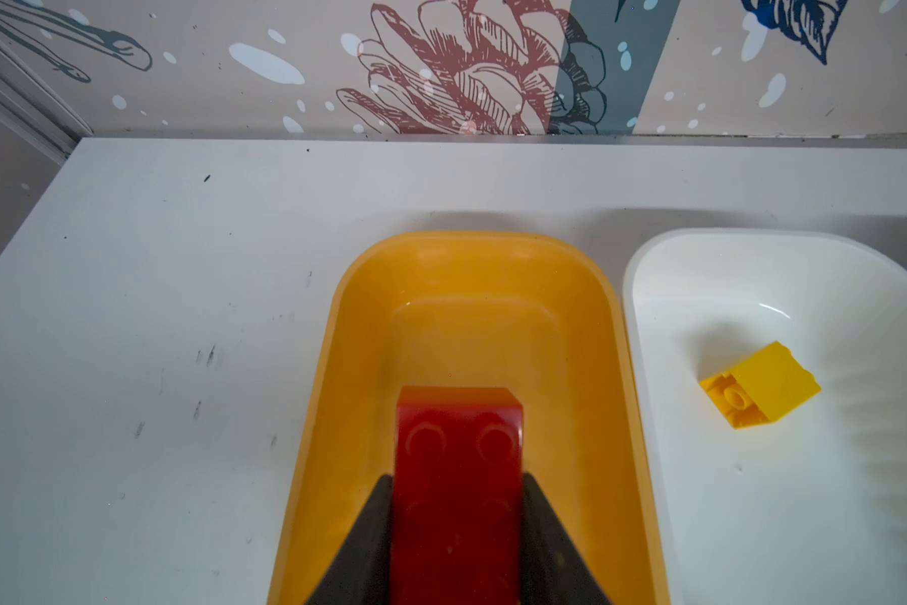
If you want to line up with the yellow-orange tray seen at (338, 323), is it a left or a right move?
Left

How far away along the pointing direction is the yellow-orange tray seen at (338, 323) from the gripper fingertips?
10.3 centimetres

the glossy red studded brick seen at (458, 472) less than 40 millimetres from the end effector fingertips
Yes

